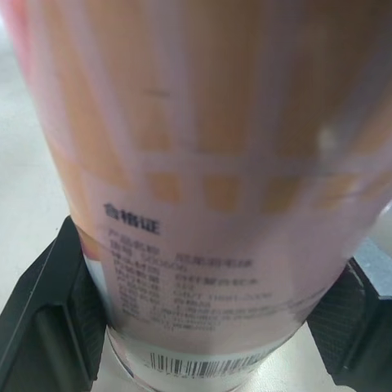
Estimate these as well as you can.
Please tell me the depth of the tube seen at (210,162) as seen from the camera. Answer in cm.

4.6 centimeters

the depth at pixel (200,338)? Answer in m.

0.059 meters

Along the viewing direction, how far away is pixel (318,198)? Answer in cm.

5.2 centimeters

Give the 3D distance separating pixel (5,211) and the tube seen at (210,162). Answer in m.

0.119 meters

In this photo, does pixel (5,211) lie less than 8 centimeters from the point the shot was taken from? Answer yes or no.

no

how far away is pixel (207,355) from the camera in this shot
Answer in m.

0.062 meters

